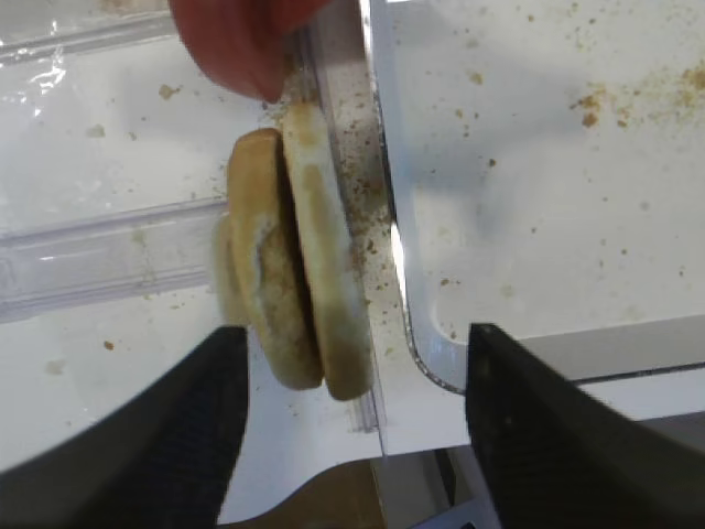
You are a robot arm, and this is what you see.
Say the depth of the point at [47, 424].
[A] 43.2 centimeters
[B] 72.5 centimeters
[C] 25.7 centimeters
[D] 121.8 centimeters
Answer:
[C]
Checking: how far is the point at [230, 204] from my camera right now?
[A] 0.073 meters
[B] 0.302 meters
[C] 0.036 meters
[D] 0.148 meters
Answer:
[D]
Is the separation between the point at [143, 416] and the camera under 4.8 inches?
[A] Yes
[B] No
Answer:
[A]
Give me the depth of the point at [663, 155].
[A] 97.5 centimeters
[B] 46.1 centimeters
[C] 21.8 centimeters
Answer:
[C]
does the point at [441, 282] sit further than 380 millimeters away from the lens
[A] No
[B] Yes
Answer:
[A]
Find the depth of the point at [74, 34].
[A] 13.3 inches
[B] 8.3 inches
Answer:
[B]
